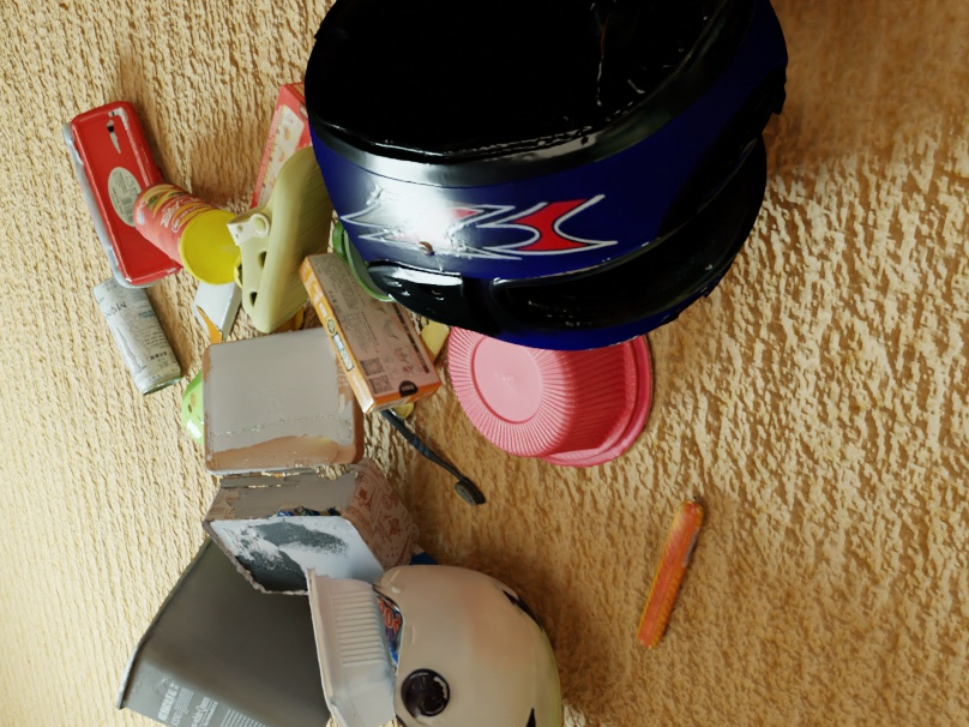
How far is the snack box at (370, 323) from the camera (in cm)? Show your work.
Edge pixels: (331, 252), (407, 403)
True size across the view ≈ 15.1 cm
Size in pixels = √((407 - 331)² + (403 - 252)²) = 169 px
Focal length ≈ 1100 px
Depth = focal length × true size / size in pixels = 1100 × 15.1 / 169 = 98.3 cm
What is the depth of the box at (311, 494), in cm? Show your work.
Edge pixels: (299, 330), (299, 594)
True size across the view ≈ 25.5 cm
Size in pixels = 594 - 330 = 264 px
Depth = focal length × true size / size in pixels = 1100 × 25.5 / 264 = 106.2 cm
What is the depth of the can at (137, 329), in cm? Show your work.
Edge pixels: (112, 278), (162, 389)
True size across the view ≈ 15.1 cm
Size in pixels = √((162 - 112)² + (389 - 278)²) = 122 px
Depth = focal length × true size / size in pixels = 1100 × 15.1 / 122 = 136.1 cm
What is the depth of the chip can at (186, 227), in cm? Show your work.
Edge pixels: (133, 207), (239, 259)
True size across the view ≈ 12.0 cm
Size in pixels = √((239 - 133)² + (259 - 207)²) = 118 px
Depth = focal length × true size / size in pixels = 1100 × 12.0 / 118 = 111.9 cm
